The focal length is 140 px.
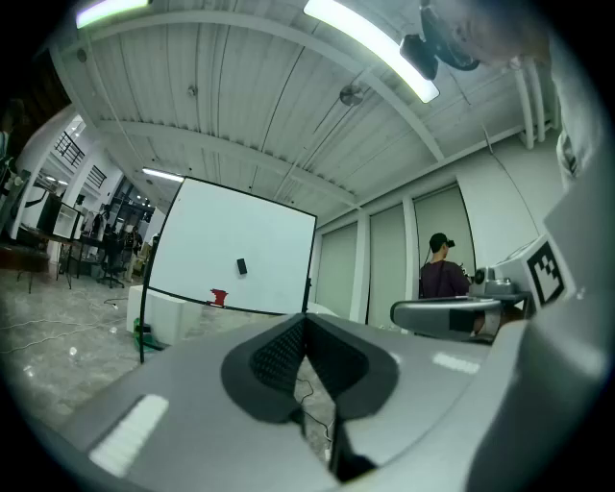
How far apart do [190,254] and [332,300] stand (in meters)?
2.84

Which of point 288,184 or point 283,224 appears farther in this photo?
point 288,184

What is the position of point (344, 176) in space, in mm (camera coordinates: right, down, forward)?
(596, -1126, 2197)

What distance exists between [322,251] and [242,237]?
9.851 ft

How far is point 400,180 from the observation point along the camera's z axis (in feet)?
6.13

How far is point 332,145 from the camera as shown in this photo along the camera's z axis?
169.2cm

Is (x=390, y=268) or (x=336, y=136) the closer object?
(x=336, y=136)

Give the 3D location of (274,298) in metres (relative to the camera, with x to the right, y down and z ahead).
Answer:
(-0.241, 0.383, 0.995)

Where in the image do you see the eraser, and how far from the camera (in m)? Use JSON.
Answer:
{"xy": [241, 267], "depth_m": 0.927}

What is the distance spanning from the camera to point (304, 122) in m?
1.43

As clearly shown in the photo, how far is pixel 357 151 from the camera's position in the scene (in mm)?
1699

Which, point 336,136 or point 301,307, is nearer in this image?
point 301,307

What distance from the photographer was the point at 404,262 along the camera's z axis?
184.7cm

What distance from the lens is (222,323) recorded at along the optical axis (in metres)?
2.27

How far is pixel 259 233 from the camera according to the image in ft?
3.43

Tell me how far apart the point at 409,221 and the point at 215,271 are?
2.27 meters

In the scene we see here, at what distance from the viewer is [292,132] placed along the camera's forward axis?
157.2 cm

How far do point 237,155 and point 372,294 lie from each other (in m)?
3.00
